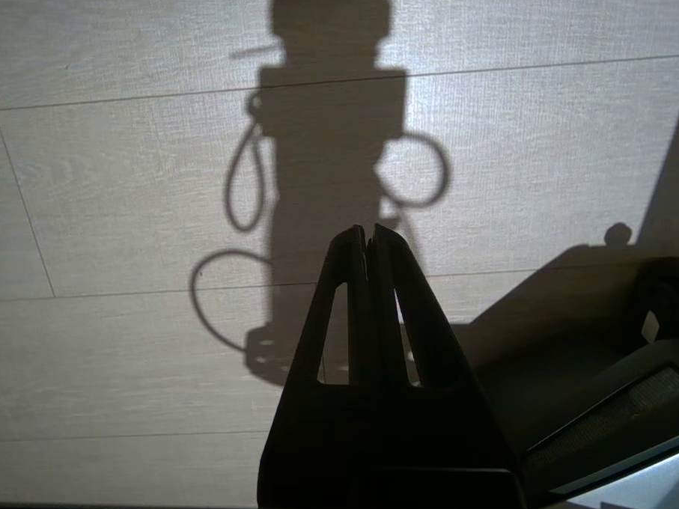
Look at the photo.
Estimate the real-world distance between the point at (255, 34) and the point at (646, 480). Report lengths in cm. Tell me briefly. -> The point at (255, 34) and the point at (646, 480) sit about 42.5 centimeters from each other.
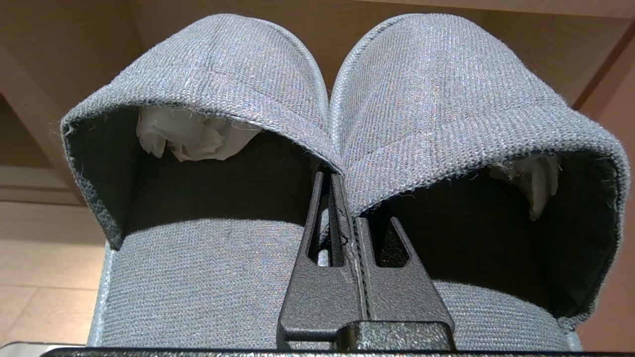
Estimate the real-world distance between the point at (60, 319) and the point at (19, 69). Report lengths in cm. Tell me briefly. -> The point at (60, 319) and the point at (19, 69) sit about 55.4 centimeters from each other.
